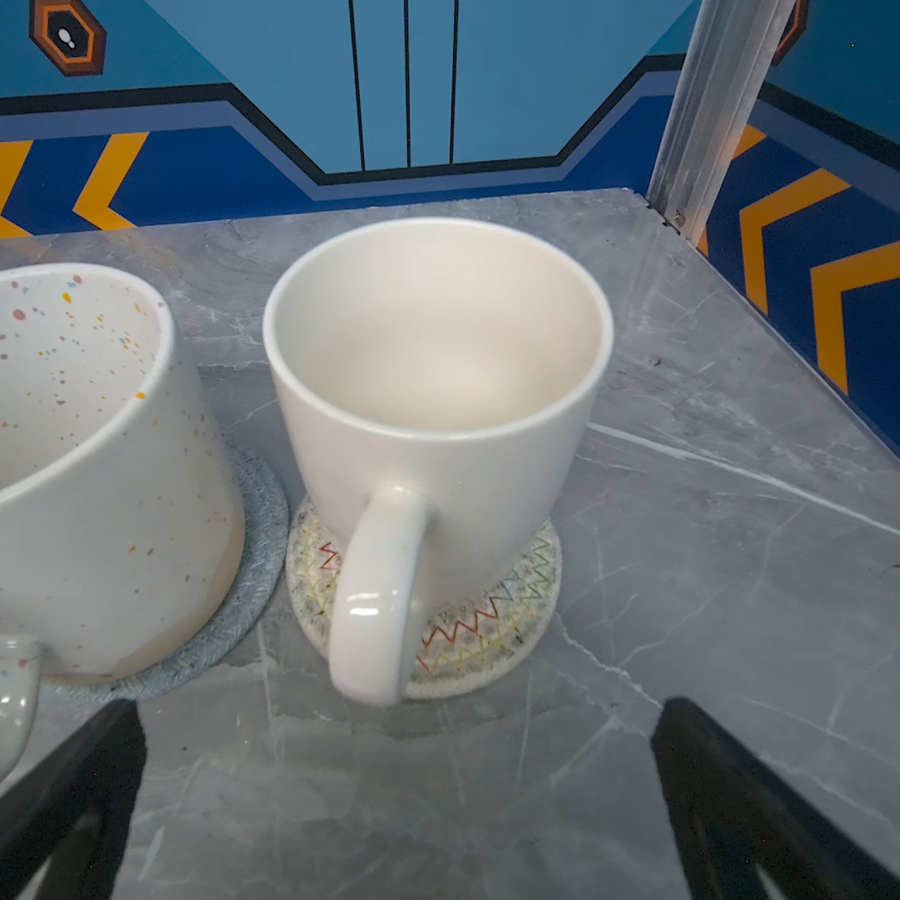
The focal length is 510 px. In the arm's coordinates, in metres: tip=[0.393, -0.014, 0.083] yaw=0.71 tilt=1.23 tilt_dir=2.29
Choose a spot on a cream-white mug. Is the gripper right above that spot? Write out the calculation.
Cream-white mug: pixel (440, 326)
Spot straight below the gripper: (399, 724)
Error right in the picture ≈ 0.014 m
Error up in the picture ≈ 0.108 m
Picture right, in the arm's axes = (cos(yaw), sin(yaw)) = (cos(0.71), sin(0.71)) = (0.758, 0.652)
Picture up, in the arm's axes = (-sin(yaw), cos(yaw)) = (-0.652, 0.758)
Move = error right × picture right + error up × picture up = 0.014 × (0.758, 0.652) + 0.108 × (-0.652, 0.758) = (-0.060, 0.091) m
Goal = tip + move = (0.393, -0.014) + (-0.060, 0.091) = (0.333, 0.077) m
Distance to move = √((-0.060)² + 0.091²) = 0.109 m
Lined up (within 0.02 m)? 0.109 ≥ 0.02, so no
